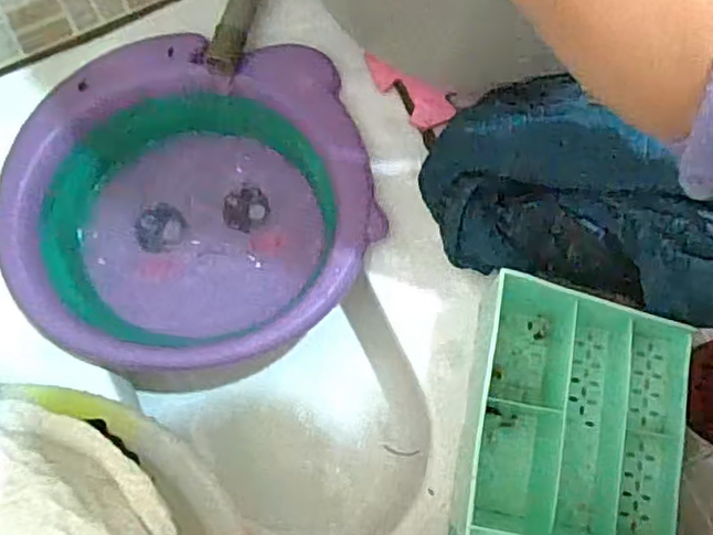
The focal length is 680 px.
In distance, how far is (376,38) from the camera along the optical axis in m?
0.567

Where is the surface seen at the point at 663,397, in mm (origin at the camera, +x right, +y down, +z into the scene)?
(250, 106, 541)

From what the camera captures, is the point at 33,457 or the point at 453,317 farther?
the point at 453,317

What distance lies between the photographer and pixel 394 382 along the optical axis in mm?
659

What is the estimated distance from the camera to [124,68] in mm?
608

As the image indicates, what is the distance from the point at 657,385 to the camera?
1.783 ft

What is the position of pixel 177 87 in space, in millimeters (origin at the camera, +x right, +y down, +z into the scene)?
(-157, -158, 605)

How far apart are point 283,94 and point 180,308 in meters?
0.211

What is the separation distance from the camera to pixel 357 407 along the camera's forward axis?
64.7 centimetres

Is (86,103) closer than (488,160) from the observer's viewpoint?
No

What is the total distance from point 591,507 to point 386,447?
19.0 centimetres

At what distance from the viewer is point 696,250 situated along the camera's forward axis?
19.61 inches

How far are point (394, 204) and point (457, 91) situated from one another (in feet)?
0.376

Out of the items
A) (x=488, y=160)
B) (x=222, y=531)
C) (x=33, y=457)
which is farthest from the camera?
(x=488, y=160)

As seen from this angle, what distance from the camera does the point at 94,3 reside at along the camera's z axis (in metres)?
0.628

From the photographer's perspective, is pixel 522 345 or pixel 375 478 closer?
pixel 522 345

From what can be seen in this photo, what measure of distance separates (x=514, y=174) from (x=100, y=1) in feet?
1.343

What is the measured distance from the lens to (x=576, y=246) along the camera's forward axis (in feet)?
1.693

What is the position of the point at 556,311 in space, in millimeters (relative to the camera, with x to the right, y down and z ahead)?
(166, 37, 555)

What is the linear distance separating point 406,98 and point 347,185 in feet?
0.353

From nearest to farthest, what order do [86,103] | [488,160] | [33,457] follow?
1. [33,457]
2. [488,160]
3. [86,103]

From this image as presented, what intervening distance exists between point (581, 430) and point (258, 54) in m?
0.423

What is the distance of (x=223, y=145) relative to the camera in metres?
0.652
